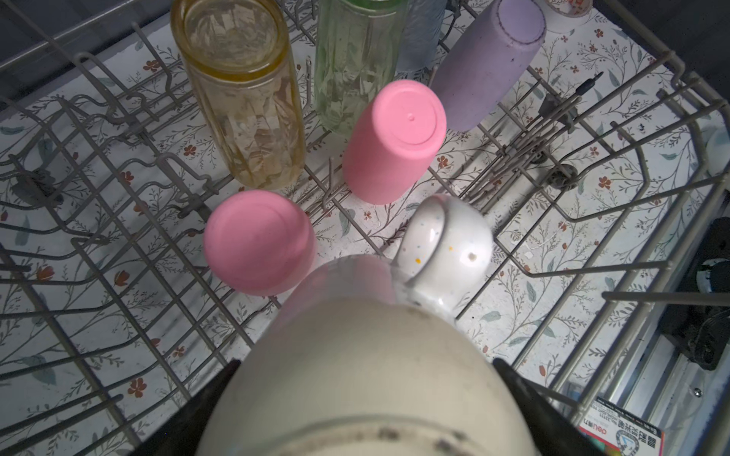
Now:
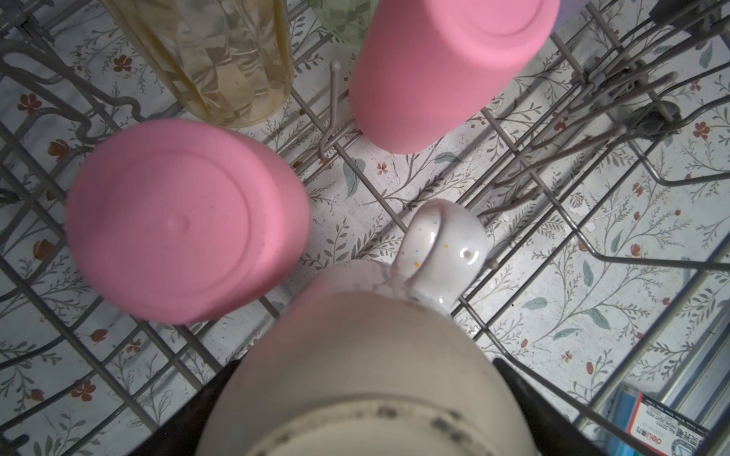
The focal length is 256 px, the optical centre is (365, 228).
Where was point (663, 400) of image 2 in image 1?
[610, 398]
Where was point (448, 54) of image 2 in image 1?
[389, 153]
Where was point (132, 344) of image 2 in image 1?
[177, 351]
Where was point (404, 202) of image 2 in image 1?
[384, 239]
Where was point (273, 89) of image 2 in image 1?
[293, 164]
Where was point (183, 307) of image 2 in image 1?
[253, 280]
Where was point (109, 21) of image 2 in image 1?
[183, 124]
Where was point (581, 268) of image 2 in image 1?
[525, 287]
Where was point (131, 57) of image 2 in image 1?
[195, 146]
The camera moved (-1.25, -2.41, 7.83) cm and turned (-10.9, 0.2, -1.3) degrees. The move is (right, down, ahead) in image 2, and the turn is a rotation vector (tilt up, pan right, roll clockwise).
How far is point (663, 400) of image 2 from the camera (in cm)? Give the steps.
Match in image 1: (610, 398)
Lens distortion: small, but non-square pixels can throw off triangulation
Depth ≈ 25.0 cm
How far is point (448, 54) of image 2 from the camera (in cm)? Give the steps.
Match in image 1: (389, 153)
Lens distortion: small, but non-square pixels can throw off triangulation
Depth ≈ 9.6 cm
